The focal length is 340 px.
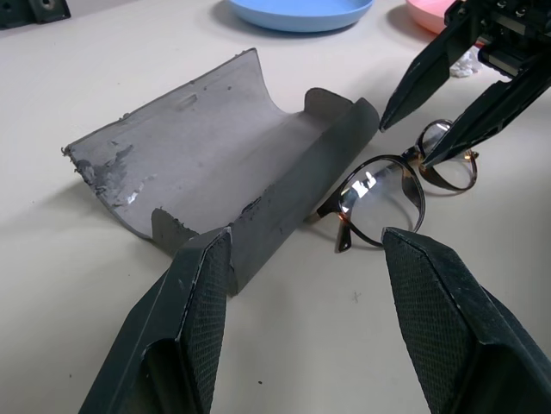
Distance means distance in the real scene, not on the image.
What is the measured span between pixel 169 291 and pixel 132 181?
0.516 feet

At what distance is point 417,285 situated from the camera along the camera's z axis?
80mm

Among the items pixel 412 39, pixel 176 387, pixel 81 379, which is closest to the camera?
pixel 176 387

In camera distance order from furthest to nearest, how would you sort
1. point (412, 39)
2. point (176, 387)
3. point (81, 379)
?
point (412, 39), point (81, 379), point (176, 387)

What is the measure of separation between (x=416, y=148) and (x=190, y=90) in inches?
5.90

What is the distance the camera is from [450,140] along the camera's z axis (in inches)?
6.78

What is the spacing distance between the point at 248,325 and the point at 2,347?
0.331 ft

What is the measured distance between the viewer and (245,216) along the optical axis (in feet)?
0.477

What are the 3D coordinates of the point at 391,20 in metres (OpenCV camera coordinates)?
(0.146, -0.239, 0.429)

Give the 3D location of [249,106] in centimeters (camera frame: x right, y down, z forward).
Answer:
(-2.1, -7.8, 26.0)

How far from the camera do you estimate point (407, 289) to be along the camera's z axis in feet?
0.285

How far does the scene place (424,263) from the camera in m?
0.076

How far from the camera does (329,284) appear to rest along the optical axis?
0.526 ft

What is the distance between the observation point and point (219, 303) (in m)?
0.085

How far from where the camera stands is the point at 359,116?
0.209m

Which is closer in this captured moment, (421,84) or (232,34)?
(421,84)

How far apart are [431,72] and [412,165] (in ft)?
0.179

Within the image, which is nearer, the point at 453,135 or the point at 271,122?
the point at 453,135

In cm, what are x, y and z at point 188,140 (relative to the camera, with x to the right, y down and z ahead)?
(-5.8, -4.5, 22.5)

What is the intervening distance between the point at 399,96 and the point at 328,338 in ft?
0.446

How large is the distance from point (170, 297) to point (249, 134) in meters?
0.190

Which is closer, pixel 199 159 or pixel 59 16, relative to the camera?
pixel 199 159

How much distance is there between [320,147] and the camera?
18.6 centimetres
